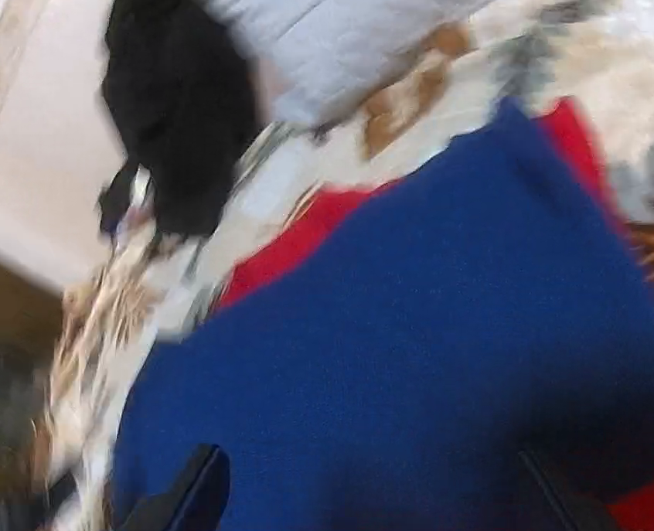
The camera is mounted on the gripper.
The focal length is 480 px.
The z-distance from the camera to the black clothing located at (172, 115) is 585 mm.
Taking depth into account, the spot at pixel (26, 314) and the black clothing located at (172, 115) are 1007 mm apart.
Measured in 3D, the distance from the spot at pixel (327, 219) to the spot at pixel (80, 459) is 490 mm.
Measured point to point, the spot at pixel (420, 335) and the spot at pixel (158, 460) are 226 mm apart.
